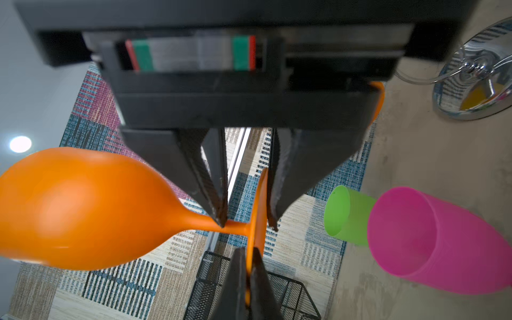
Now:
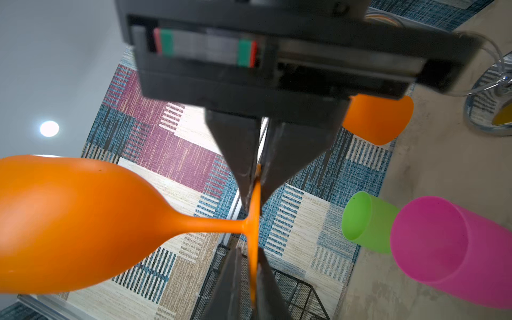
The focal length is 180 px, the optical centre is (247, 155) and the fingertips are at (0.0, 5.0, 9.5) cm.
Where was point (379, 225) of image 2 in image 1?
[357, 219]
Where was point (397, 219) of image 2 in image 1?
[372, 212]
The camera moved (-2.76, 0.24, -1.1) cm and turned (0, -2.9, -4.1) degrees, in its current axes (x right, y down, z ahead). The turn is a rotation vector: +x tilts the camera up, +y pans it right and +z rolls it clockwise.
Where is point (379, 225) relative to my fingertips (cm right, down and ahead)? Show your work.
Same point in image 1: (357, 219)
Lens distortion: small
With the camera's turn undone = (357, 219) rotated by (0, 2.9, 4.1) degrees = (365, 229)
Parallax in x = 365 - 379 = -14 px
Pixels from centre = 365 - 247 = 118 px
Depth = (focal length × move right - pixels from centre × move ahead) / parallax = (180 × (-2.76) - 118 × (-1.1)) / (-14) = (-496.8 - (-129.8)) / (-14) = -367 / (-14) = 26.2 cm
Right of the camera ≈ 19.4 cm
Down from the camera ≈ 9.6 cm
Offset = (right, down, depth) - fingertips = (19.4, 9.6, 26.2) - (0.0, 5.0, 9.5) = (19.4, 4.6, 16.7) cm
Between the fingers? no
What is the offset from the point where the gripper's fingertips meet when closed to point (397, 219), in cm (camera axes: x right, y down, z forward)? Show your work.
Same point in image 1: (372, 212)
Lens distortion: small
With the camera's turn undone = (372, 212) rotated by (0, 2.9, 4.1) degrees = (381, 224)
Parallax in x = 381 - 397 = -16 px
Pixels from centre = 381 - 247 = 134 px
Depth = (focal length × move right - pixels from centre × move ahead) / parallax = (180 × (-2.76) - 134 × (-1.1)) / (-16) = (-496.8 - (-147.4)) / (-16) = -349.4 / (-16) = 21.8 cm
Right of the camera ≈ 18.2 cm
Down from the camera ≈ 7.4 cm
Offset = (right, down, depth) - fingertips = (18.2, 7.4, 21.8) - (0.0, 5.0, 9.5) = (18.2, 2.4, 12.3) cm
Between the fingers? no
